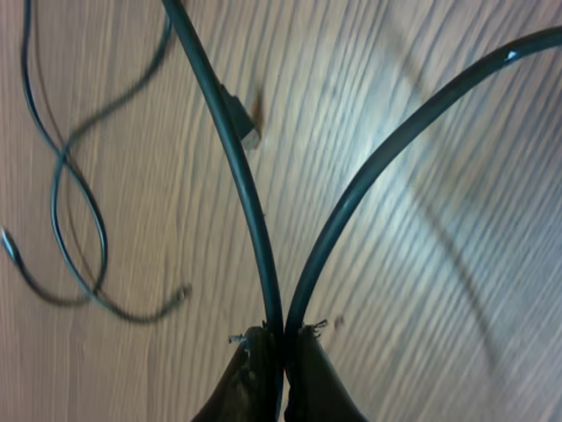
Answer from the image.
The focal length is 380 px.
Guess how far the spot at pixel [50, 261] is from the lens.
385 millimetres
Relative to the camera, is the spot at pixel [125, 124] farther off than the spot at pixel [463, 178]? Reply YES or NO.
YES
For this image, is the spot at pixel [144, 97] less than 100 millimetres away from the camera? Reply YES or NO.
NO
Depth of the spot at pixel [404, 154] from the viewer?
217 millimetres
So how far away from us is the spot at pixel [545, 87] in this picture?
181 millimetres
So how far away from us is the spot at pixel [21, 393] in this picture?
474 millimetres
